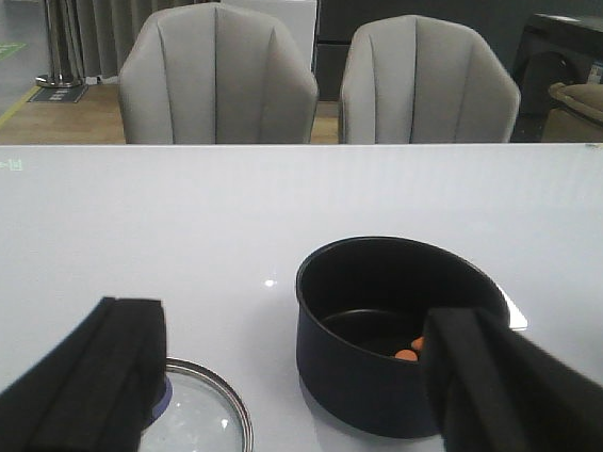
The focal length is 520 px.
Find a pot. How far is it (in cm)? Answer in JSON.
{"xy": [379, 377], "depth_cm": 36.3}
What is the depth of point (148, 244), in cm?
62.1
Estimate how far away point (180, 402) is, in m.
0.420
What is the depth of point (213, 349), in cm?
47.4
